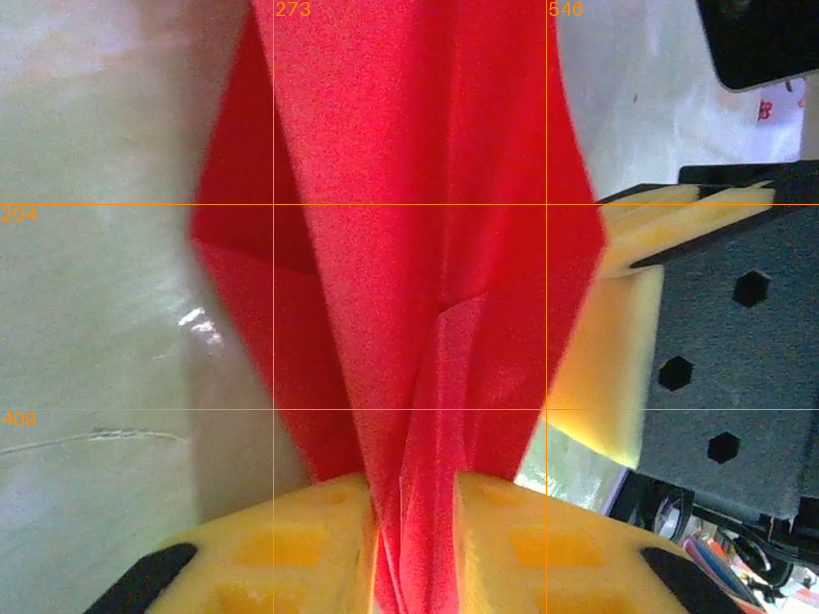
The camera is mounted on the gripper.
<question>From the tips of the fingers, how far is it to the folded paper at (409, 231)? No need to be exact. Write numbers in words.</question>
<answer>four centimetres</answer>
